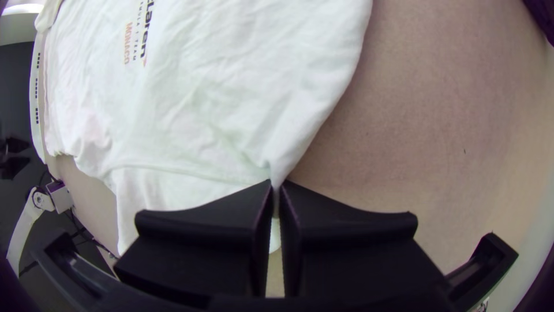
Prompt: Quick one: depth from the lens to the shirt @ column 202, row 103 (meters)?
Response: 0.107

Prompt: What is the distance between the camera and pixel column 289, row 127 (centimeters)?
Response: 9.6

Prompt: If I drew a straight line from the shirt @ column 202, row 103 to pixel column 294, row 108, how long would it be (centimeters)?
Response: 5.3

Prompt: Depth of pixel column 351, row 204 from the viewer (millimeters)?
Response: 112

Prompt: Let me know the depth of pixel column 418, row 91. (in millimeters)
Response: 90

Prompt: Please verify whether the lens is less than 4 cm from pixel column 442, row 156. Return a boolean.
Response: false

